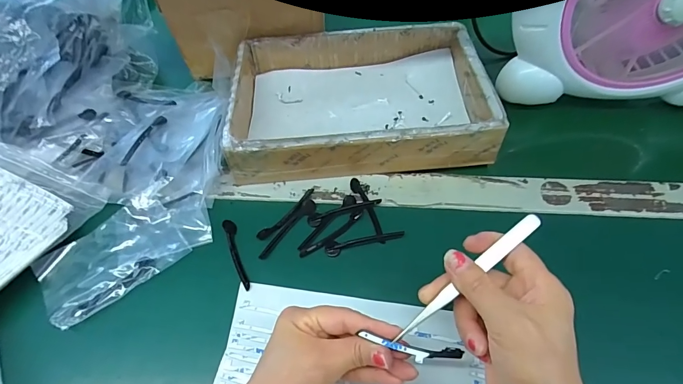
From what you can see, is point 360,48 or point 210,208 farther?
point 360,48

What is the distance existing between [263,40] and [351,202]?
0.761 feet

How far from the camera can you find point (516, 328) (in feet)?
0.68

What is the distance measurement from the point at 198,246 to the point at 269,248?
0.07m

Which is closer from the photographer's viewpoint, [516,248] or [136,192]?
[516,248]

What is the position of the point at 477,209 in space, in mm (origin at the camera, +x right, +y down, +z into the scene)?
(131, 16, 358)

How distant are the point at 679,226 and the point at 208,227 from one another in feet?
1.42

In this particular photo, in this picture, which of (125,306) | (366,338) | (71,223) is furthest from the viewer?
(71,223)

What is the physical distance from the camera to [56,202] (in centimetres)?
37.0

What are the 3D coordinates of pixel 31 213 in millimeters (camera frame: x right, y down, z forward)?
(-305, 21, 365)

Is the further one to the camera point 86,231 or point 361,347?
point 86,231

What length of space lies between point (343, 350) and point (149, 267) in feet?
0.68

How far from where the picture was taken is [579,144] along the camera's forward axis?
1.572 ft

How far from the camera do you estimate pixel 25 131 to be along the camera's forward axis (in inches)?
15.65

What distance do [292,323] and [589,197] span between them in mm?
306

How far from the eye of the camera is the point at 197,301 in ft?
1.07

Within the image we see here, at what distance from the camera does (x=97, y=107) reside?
16.75 inches

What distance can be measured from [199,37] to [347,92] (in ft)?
0.63

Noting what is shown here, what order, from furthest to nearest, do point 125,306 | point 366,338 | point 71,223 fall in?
point 71,223
point 125,306
point 366,338

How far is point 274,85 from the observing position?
0.46m

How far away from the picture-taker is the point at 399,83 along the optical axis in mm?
447

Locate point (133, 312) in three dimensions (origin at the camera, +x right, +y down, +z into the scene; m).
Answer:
(-0.181, 0.105, 0.324)

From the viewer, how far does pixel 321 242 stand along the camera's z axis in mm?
349
